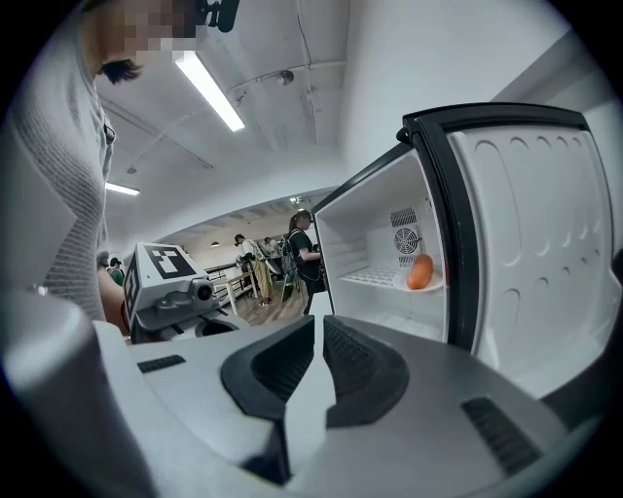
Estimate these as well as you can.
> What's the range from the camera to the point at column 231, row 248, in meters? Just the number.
4.078
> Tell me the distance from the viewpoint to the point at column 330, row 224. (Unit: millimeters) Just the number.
520
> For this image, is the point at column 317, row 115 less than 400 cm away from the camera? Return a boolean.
True
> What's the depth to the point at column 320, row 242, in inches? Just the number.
19.9
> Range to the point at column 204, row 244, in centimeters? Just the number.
404.5
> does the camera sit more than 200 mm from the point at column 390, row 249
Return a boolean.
True
